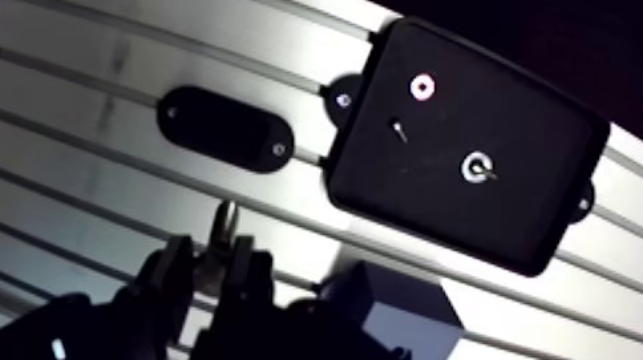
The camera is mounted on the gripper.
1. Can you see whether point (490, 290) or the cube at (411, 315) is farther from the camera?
point (490, 290)
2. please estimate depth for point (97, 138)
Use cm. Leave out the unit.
36.6
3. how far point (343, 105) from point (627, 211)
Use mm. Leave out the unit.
278
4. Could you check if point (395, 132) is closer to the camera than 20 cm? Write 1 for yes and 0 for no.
0
